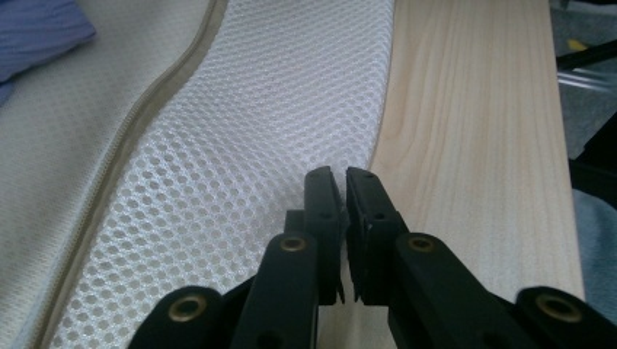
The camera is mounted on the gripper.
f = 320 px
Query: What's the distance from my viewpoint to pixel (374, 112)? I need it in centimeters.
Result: 11.2
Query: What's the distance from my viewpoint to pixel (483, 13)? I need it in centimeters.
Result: 16.8
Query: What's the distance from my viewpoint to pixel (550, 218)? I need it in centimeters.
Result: 12.1
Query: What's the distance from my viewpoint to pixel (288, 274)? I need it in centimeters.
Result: 5.9
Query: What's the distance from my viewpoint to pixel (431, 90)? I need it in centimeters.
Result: 14.4
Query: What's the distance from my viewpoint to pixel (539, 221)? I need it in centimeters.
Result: 12.0
